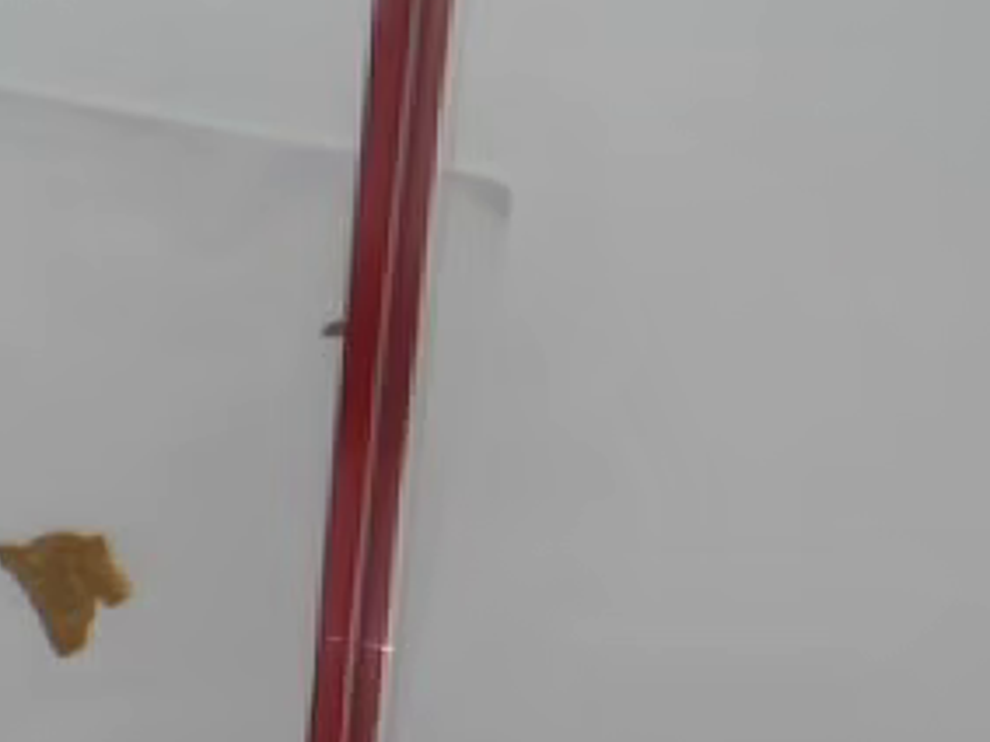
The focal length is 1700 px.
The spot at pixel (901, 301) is 0.000 metres above the work surface.
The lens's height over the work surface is 0.239 metres.
